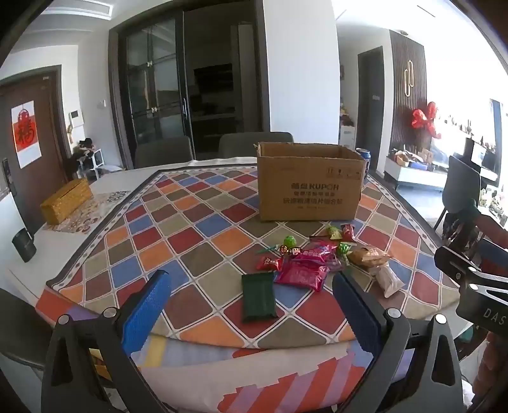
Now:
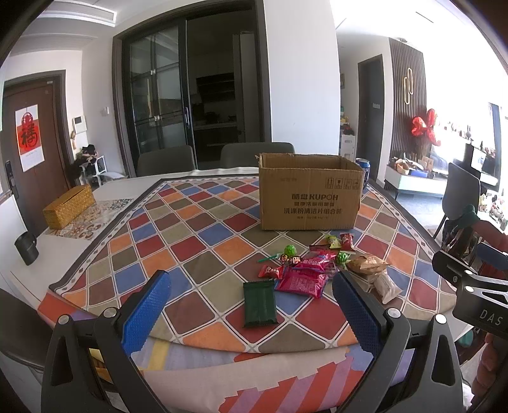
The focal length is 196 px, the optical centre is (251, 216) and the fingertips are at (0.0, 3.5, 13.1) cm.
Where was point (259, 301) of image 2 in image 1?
[258, 295]
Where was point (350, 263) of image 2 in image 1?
[351, 255]
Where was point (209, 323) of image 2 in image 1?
[207, 318]
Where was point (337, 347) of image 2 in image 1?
[338, 342]
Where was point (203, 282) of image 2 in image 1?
[200, 275]
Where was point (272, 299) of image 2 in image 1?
[272, 292]
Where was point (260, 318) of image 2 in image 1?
[259, 312]
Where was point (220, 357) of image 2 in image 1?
[218, 352]
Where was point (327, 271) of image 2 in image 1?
[328, 263]
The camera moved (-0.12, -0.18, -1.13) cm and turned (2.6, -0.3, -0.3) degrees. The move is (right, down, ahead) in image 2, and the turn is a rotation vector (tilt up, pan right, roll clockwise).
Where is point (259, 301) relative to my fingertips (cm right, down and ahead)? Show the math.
Same point in image 1: (258, 295)
Lens distortion: small
Corrected for the turn = (258, 295) rotated by (-2.6, 0.3, 0.3) degrees = (259, 306)
Shift in y = 306 − 301 = 5 px, too small to triangulate
Depth ≈ 28.3 cm
Right of the camera ≈ 1.2 cm
Down from the camera ≈ 13.3 cm
From the fingertips = (right, down, depth) − fingertips = (1.2, 13.3, 28.3) − (0.0, 3.5, 13.1) = (1.2, 9.8, 15.2) cm
Between the fingers? no
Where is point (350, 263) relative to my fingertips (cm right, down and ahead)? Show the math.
Same point in image 1: (351, 255)
Lens distortion: too large to triangulate
Depth ≈ 32.0 cm
Right of the camera ≈ 18.2 cm
Down from the camera ≈ 8.8 cm
From the fingertips = (right, down, depth) − fingertips = (18.2, 8.8, 32.0) − (0.0, 3.5, 13.1) = (18.2, 5.3, 18.9) cm
Between the fingers? no
